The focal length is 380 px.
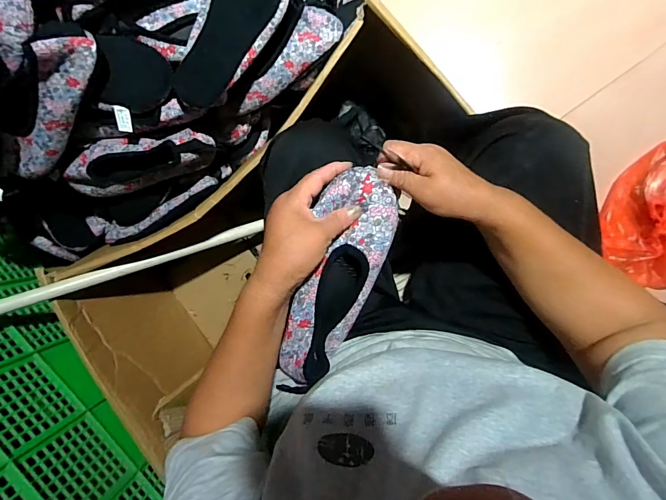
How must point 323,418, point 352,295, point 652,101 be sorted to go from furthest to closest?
1. point 652,101
2. point 352,295
3. point 323,418

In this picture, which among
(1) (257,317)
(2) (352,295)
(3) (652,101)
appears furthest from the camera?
(3) (652,101)

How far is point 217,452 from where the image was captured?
340 millimetres

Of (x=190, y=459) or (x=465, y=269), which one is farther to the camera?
(x=465, y=269)

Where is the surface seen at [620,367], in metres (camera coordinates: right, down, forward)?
(0.258, 0.105, 0.343)

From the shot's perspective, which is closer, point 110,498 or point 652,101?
point 110,498

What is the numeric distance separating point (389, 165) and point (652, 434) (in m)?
0.308

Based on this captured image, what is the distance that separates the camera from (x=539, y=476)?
0.259 m

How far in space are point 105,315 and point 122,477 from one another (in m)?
0.289

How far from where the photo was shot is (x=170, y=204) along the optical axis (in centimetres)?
64.0

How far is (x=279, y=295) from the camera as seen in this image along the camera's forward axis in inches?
14.60

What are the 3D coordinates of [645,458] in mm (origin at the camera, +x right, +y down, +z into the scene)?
(215, 143, 262)

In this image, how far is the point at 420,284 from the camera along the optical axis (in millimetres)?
539

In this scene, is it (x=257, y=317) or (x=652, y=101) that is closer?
(x=257, y=317)

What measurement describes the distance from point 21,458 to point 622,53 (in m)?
1.313

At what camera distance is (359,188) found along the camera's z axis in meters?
0.390

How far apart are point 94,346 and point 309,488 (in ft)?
1.926

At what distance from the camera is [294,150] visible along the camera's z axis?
0.472m

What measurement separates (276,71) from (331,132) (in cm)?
17.2

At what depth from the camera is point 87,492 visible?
59.8cm

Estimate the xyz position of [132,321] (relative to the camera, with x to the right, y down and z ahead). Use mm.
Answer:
(-422, 150, 804)

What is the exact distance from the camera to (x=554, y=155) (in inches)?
16.34

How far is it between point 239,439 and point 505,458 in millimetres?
237
